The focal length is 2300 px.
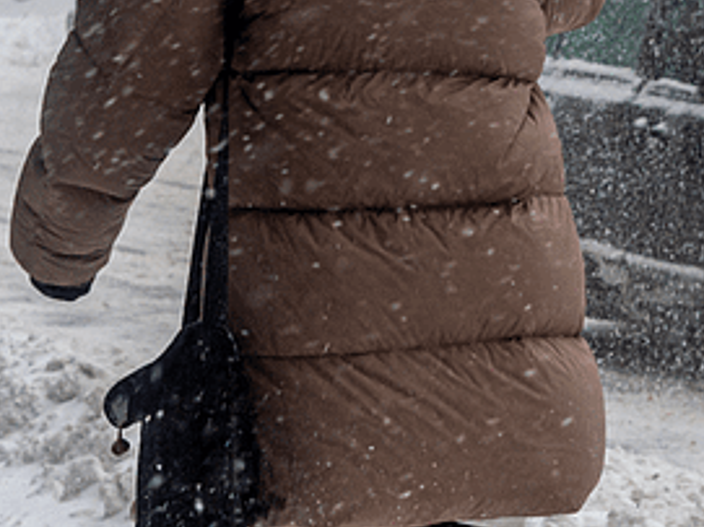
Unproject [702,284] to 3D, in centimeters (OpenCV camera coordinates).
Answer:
(119, 7, 783)

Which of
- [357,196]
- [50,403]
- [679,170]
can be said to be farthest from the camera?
[679,170]

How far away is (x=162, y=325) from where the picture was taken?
30.4 feet

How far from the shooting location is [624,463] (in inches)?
234

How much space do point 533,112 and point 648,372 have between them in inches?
218

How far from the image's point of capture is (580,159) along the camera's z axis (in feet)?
27.5

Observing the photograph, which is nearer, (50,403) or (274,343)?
(274,343)

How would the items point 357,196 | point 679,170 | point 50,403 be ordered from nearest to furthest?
1. point 357,196
2. point 50,403
3. point 679,170

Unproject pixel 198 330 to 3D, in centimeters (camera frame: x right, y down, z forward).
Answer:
(-18, 8, 270)

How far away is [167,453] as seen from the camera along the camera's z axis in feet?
8.85

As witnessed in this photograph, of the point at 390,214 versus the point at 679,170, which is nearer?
the point at 390,214

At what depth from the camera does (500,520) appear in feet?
9.09

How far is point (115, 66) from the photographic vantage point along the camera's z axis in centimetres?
271

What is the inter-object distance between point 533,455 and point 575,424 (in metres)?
0.08

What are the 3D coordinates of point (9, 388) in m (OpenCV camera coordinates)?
(-0.98, 0.36, 6.60)

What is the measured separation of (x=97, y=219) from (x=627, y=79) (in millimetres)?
5681

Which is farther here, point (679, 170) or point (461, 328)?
point (679, 170)

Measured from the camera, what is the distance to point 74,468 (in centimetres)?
582

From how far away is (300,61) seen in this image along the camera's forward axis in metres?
2.68

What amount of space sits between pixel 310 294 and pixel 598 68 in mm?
6005

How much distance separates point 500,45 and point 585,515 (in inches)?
97.0

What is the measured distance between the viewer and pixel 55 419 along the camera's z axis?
250 inches

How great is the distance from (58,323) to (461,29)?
673 centimetres
